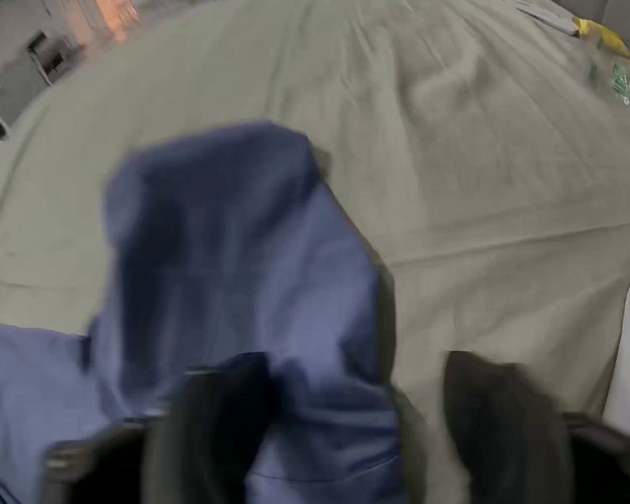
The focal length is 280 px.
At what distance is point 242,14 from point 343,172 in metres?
0.440

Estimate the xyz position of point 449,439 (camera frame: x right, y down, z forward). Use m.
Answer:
(0.052, 0.080, 0.089)

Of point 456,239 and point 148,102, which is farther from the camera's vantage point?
point 148,102

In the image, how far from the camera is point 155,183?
0.473 ft

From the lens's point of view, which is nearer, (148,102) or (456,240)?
(456,240)

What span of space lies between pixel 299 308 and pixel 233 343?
0.128 feet

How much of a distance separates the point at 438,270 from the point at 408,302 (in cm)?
2.2

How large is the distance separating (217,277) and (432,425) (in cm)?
12.4

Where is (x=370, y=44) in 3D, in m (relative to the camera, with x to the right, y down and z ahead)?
(0.049, -0.211, 0.224)

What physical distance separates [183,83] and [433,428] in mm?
361

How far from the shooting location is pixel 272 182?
149mm

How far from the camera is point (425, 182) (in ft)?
0.467

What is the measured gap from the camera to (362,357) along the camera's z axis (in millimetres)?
107

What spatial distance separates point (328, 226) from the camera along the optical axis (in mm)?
138

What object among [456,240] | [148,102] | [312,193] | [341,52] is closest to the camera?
[456,240]

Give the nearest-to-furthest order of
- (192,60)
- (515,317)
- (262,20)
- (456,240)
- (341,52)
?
(515,317), (456,240), (341,52), (192,60), (262,20)

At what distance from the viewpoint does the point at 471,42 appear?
207 mm

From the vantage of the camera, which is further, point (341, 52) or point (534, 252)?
point (341, 52)

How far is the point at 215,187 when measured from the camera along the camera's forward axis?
150 mm

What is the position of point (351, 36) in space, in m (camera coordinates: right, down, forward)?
(0.031, -0.232, 0.238)

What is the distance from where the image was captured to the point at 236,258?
0.143m

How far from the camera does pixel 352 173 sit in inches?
6.04

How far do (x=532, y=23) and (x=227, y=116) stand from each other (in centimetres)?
45.3
